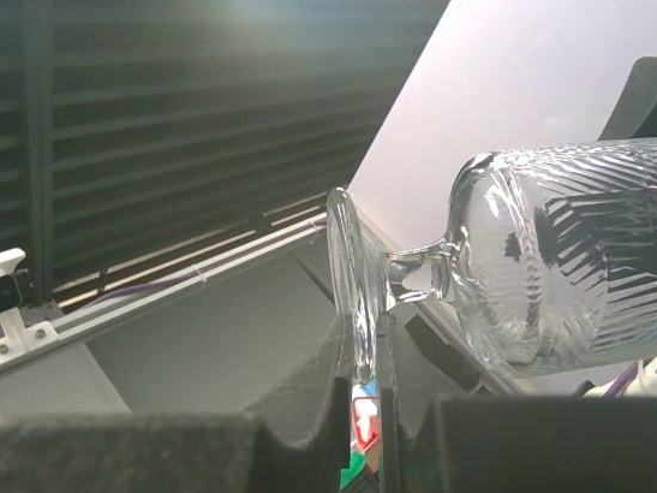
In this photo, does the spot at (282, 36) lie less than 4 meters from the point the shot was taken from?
yep
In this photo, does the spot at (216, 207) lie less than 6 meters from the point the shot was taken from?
yep
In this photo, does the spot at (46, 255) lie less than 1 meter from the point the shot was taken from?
nope
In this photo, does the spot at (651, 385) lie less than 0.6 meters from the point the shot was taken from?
yep
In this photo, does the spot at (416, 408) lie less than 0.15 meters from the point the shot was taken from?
yep
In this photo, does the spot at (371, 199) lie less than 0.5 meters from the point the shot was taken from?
nope
